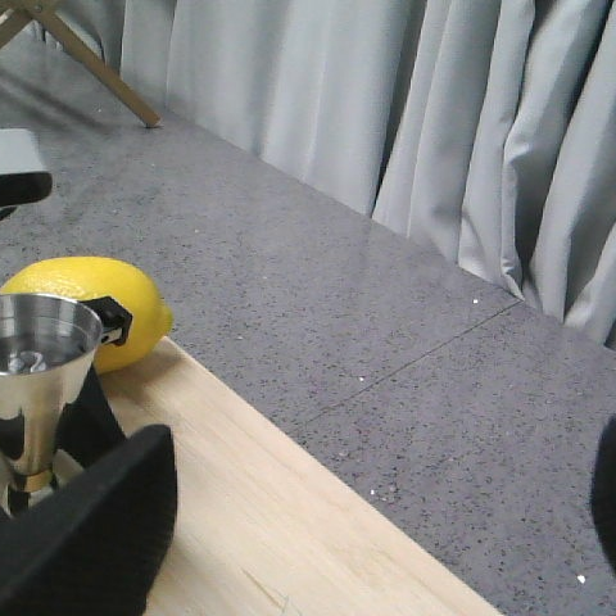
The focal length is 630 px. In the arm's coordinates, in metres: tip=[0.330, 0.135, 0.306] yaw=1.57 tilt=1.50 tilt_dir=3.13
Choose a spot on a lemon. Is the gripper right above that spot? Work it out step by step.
Lemon: at (69, 276)
Where the gripper would land: below the image
Error right in the image: about -0.153 m
Error up in the image: about 0.213 m
Image right, in the arm's axes = (cos(yaw), sin(yaw)) = (cos(1.57), sin(1.57)) = (0.001, 1.000)
Image up, in the arm's axes = (-sin(yaw), cos(yaw)) = (-1.000, 0.001)
Move = error right * image right + error up * image up = -0.153 * (0.001, 1.000) + 0.213 * (-1.000, 0.001) = (-0.213, -0.153) m
New position = tip + move = (0.330, 0.135) + (-0.213, -0.153) = (0.117, -0.018) m
Distance to move = sqrt((-0.213)^2 + (-0.153)^2) = 0.262 m
Lined up (within 0.02 m)? 0.262 >= 0.02, so no
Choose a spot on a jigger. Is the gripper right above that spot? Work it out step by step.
Jigger: at (40, 340)
Where the gripper would land: below the image
Error right in the image: about -0.112 m
Error up in the image: about 0.098 m
Image right, in the arm's axes = (cos(yaw), sin(yaw)) = (cos(1.57), sin(1.57)) = (0.001, 1.000)
Image up, in the arm's axes = (-sin(yaw), cos(yaw)) = (-1.000, 0.001)
Move = error right * image right + error up * image up = -0.112 * (0.001, 1.000) + 0.098 * (-1.000, 0.001) = (-0.098, -0.112) m
New position = tip + move = (0.330, 0.135) + (-0.098, -0.112) = (0.232, 0.023) m
Distance to move = sqrt((-0.098)^2 + (-0.112)^2) = 0.149 m
Lined up (within 0.02 m)? 0.149 >= 0.02, so no
